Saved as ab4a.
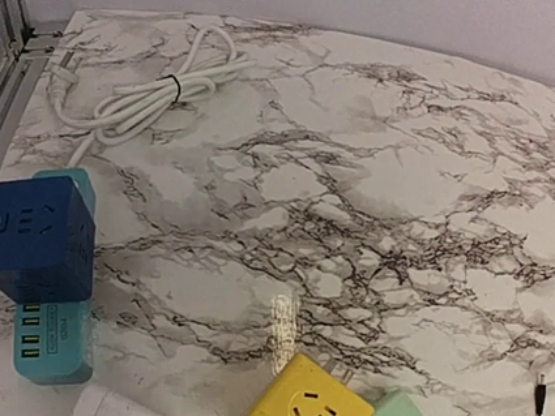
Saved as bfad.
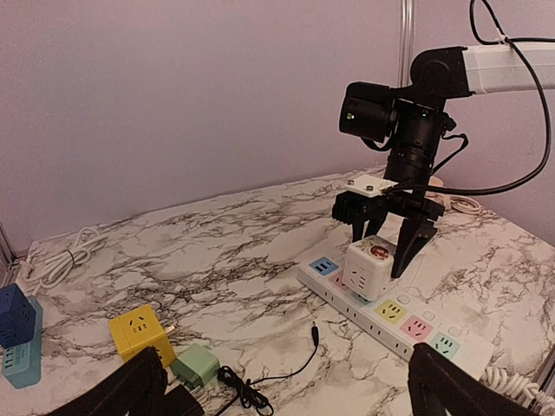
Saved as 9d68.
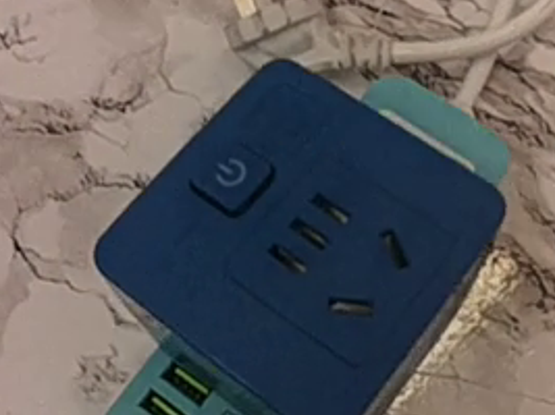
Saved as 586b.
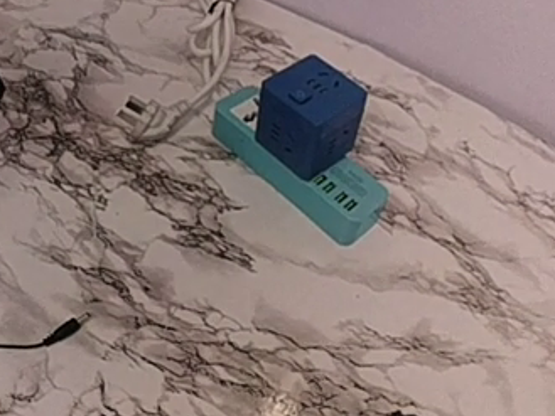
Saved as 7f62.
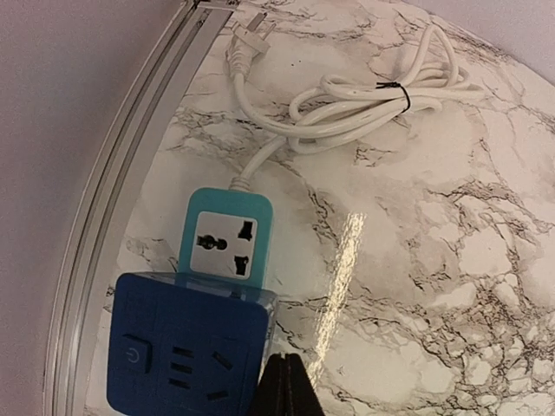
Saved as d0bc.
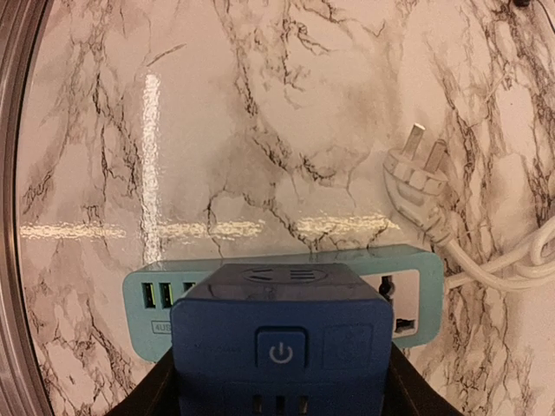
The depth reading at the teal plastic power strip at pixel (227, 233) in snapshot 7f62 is one hundred sixty millimetres.
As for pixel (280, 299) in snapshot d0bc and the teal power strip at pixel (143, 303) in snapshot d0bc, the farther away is the teal power strip at pixel (143, 303) in snapshot d0bc.
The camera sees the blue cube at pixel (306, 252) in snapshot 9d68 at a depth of one hundred twenty-eight millimetres.
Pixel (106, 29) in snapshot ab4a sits four hundred sixty-two millimetres from the camera.
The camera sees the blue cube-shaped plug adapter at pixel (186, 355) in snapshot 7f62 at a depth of ninety-one millimetres.
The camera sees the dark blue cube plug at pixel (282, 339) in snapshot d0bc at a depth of sixty-seven millimetres.
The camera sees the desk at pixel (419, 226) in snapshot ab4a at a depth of three hundred eighty-four millimetres.
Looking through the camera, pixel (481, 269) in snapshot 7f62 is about one hundred ninety millimetres away.
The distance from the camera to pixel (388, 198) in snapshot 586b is four hundred eighty-eight millimetres.
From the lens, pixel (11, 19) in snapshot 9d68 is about two hundred sixty-five millimetres away.
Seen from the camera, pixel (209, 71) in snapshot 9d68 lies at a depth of two hundred fifty-three millimetres.
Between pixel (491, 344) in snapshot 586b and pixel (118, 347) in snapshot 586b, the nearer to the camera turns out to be pixel (118, 347) in snapshot 586b.
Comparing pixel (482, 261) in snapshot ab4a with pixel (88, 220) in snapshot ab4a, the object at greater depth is pixel (482, 261) in snapshot ab4a.
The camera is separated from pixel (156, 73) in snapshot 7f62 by two hundred thirty-six millimetres.
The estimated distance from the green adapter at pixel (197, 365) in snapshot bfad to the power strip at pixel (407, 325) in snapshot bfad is two hundred fifty-two millimetres.
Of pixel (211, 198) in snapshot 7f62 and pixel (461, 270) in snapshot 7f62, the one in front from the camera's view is pixel (211, 198) in snapshot 7f62.
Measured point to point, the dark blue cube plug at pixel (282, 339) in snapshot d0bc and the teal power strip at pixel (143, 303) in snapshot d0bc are eighty-nine millimetres apart.
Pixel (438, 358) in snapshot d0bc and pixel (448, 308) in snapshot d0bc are thirty-five millimetres apart.
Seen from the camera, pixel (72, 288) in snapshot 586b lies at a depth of three hundred eighty millimetres.
